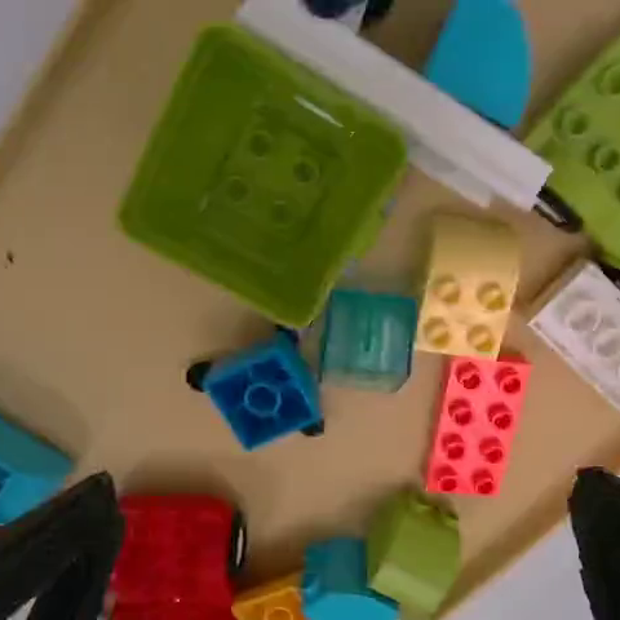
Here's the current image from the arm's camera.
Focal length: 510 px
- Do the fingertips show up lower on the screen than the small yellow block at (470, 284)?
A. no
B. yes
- B.
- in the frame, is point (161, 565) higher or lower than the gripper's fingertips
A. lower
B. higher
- A.
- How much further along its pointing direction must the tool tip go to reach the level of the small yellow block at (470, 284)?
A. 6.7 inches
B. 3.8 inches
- B.
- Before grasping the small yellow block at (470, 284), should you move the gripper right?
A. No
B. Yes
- B.
